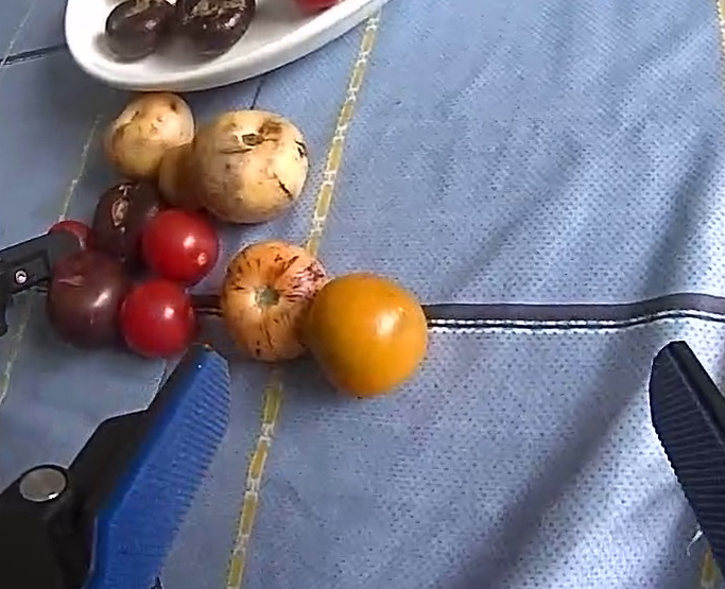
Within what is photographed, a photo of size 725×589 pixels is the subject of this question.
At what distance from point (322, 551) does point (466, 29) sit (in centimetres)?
21.3

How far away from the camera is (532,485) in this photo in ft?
0.614

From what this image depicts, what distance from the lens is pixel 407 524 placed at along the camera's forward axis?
0.198 m

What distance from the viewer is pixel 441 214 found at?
0.233 metres

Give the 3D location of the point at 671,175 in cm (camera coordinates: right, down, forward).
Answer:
(10.5, -3.8, 20.3)

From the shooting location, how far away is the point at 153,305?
239 millimetres

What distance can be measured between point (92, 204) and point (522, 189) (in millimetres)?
212

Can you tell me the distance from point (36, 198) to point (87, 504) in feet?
0.988

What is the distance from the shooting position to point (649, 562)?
0.536 ft

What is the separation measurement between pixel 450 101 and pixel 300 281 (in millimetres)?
96

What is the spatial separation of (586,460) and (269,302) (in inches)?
4.42

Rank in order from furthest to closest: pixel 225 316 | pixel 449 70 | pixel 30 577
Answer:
1. pixel 449 70
2. pixel 225 316
3. pixel 30 577

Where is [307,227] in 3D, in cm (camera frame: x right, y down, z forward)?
(-2.2, -2.6, 25.4)

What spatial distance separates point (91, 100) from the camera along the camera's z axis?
346 mm

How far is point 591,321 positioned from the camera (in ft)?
0.650

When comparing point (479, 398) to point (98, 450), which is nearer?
point (98, 450)

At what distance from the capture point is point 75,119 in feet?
1.131

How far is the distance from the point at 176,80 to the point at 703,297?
0.729 ft

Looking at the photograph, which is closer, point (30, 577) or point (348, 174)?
point (30, 577)

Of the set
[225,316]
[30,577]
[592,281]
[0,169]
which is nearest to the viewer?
[30,577]

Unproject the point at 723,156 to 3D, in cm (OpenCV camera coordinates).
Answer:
(12.3, -4.4, 19.6)

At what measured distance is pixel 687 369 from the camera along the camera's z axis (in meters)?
0.098

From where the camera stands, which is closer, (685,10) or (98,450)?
(98,450)
